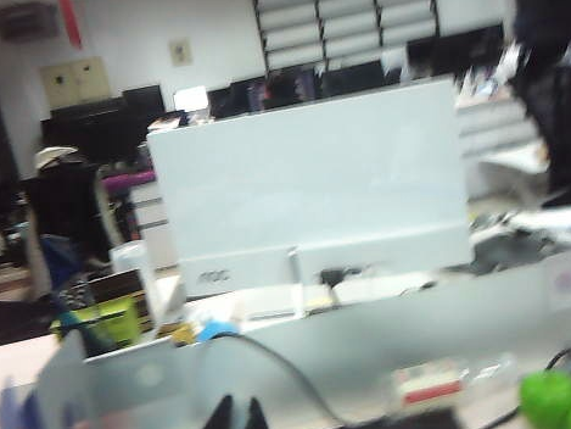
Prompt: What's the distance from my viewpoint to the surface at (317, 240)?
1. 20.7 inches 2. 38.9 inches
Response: 2

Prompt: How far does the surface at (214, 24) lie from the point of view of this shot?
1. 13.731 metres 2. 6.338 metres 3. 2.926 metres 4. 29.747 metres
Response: 2

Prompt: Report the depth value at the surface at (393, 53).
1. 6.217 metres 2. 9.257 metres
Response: 1

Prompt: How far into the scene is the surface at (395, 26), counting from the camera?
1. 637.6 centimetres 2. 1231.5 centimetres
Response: 1

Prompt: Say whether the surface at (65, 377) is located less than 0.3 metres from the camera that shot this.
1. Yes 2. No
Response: 2

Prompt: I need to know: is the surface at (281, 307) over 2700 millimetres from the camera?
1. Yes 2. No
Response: 2

